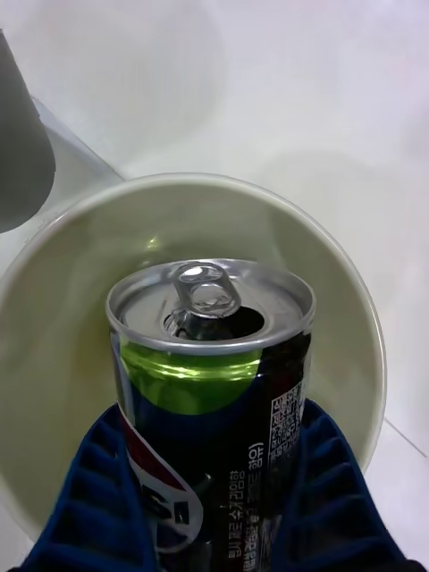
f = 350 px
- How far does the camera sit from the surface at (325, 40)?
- The camera is 0.446 meters from the surface at (325, 40).
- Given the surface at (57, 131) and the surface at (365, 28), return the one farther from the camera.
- I think the surface at (365, 28).
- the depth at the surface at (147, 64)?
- It's about 0.414 meters away.
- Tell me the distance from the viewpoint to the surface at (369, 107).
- I'd estimate 0.449 meters.
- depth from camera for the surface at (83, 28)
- About 0.406 meters from the camera.
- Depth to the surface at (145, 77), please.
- It's about 0.412 meters away.
